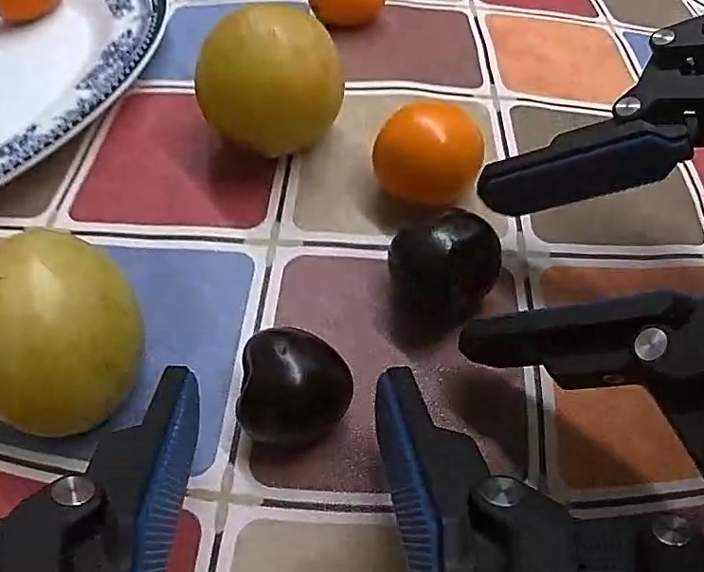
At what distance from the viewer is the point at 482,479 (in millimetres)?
88

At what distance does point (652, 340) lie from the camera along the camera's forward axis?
10.4 cm

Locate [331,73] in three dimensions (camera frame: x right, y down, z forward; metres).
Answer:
(-0.006, -0.065, 0.171)

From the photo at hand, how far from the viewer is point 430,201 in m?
0.169

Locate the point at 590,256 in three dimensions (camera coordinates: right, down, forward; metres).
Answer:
(0.075, -0.008, 0.172)

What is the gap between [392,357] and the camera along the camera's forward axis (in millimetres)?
151

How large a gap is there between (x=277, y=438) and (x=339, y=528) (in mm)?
26

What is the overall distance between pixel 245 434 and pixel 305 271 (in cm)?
5.1

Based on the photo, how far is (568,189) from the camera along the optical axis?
0.477 feet

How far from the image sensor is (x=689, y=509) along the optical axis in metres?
0.126

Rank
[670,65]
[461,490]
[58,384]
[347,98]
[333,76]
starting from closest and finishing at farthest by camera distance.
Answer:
[461,490]
[58,384]
[670,65]
[333,76]
[347,98]

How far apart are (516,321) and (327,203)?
7.9 cm

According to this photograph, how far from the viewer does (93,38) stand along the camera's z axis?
23.2 cm

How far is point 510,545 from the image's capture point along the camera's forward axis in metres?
0.073

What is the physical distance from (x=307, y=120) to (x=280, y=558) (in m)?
0.122

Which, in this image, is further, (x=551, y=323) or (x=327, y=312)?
(x=327, y=312)

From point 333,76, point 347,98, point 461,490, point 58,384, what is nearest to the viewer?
point 461,490

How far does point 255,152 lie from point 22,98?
0.368ft

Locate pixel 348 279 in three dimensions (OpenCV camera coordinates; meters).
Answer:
(-0.001, -0.002, 0.165)

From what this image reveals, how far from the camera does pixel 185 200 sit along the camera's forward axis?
180mm

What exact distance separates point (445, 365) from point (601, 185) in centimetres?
6.2

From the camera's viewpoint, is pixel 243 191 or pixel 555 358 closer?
pixel 555 358

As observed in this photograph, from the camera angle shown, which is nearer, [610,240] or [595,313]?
[595,313]
